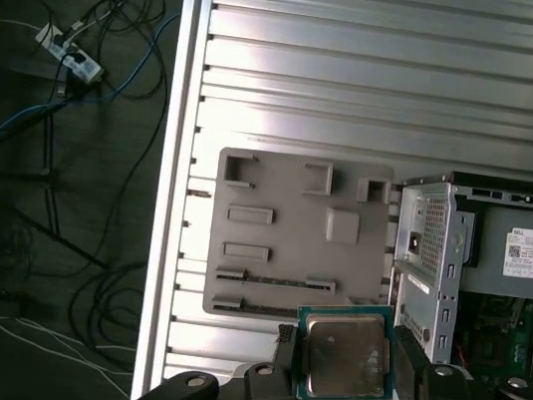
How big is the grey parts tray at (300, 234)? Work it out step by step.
Actual span ≈ 21.7 cm
Opposite edges: (212, 229), (385, 247)
Span in the image = √((385 - 212)² + (247 - 229)²) = 174 px
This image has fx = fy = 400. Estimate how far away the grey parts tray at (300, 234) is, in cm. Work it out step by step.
Distance = focal length × actual span / span in the image = 400 × 21.7 / 174 = 49.9 cm
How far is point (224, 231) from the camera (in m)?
0.487
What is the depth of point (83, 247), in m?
1.319
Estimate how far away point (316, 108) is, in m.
0.504
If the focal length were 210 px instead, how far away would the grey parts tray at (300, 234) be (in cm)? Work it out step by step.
Distance = focal length × actual span / span in the image = 210 × 21.7 / 174 = 26.2 cm
